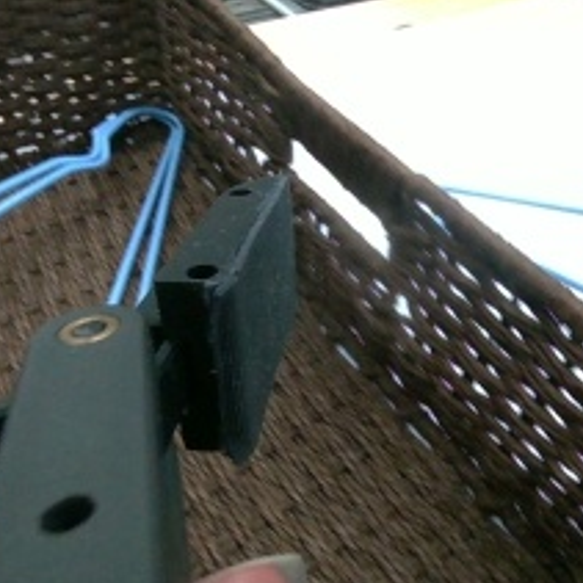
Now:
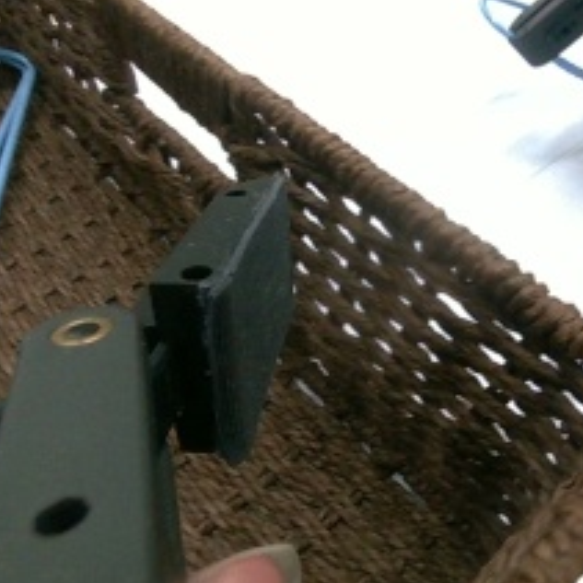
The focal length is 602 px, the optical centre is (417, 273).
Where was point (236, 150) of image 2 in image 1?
[398, 231]
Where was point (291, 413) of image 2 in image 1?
[407, 454]
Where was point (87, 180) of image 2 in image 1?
hidden
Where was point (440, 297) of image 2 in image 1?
[577, 372]
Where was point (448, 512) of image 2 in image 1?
[544, 555]
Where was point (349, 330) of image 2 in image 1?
[479, 389]
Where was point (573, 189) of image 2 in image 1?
out of view
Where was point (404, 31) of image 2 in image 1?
[494, 112]
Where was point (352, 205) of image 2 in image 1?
[505, 290]
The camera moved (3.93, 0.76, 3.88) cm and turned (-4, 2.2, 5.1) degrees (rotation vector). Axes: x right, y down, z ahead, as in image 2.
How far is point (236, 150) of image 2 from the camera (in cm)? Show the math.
Same point in image 1: (398, 231)
Lens distortion: small
Corrected for the turn = (398, 231) rotated by (4, -2.2, -5.1) degrees = (369, 191)
Shift in x = 369 − 236 = 133 px
Pixels from centre = 369 − 417 = -48 px
Depth = (focal length × move right − pixels from centre × move ahead) ÷ shift = (602 × 3.93 − (-48) × 3.88) ÷ 133 = (2365.86 − (-186.24)) ÷ 133 = 2552.1 ÷ 133 = 19.2 cm
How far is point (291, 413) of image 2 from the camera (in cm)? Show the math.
Same point in image 1: (407, 454)
Lens distortion: small
Corrected for the turn = (407, 454) rotated by (4, -2.2, -5.1) degrees = (398, 410)
Shift in x = 398 − 291 = 107 px
Pixels from centre = 398 − 417 = -19 px
Depth = (focal length × move right − pixels from centre × move ahead) ÷ shift = (602 × 3.93 − (-19) × 3.88) ÷ 107 = (2365.86 − (-73.72)) ÷ 107 = 2439.58 ÷ 107 = 22.8 cm
